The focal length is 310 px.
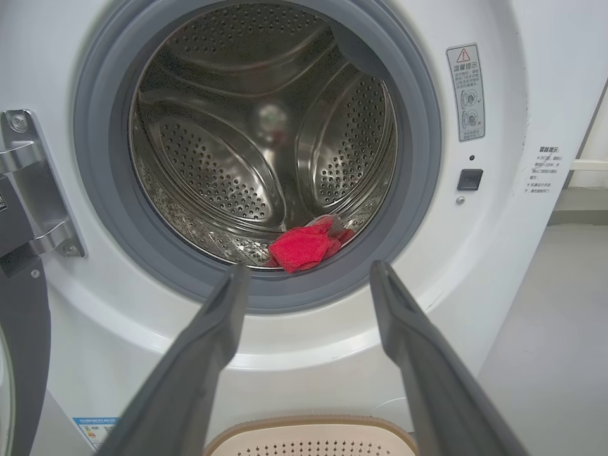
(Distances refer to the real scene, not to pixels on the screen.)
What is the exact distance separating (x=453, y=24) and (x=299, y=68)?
1.133ft

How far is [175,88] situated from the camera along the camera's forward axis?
543mm

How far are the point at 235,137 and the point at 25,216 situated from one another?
1.346 ft

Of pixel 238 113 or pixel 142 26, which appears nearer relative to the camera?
pixel 142 26

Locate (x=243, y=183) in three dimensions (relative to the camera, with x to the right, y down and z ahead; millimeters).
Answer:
(-128, -94, 660)

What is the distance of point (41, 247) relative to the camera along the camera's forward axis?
26.7 cm

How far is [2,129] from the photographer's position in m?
0.239

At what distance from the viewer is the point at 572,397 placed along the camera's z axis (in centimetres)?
57.0

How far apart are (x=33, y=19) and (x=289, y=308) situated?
0.344m

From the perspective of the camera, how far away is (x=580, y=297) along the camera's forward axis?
821 millimetres

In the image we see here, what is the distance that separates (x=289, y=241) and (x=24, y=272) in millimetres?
259

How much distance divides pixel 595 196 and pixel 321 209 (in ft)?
4.426

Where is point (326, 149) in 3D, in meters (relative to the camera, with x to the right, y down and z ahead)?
(0.046, -0.158, 0.626)

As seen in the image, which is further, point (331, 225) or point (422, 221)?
point (331, 225)

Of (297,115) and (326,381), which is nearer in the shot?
(326,381)

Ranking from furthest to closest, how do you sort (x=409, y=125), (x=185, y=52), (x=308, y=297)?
(x=185, y=52) → (x=308, y=297) → (x=409, y=125)

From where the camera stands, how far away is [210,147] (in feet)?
2.021

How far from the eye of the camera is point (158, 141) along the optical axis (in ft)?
1.962

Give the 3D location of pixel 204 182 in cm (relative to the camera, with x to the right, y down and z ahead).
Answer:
(-20.8, -9.6, 65.0)

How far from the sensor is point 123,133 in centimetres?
28.3

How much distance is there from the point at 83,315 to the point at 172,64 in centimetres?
41.5

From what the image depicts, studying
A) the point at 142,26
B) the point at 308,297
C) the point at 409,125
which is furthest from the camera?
the point at 308,297

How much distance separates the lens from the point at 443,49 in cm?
24.4
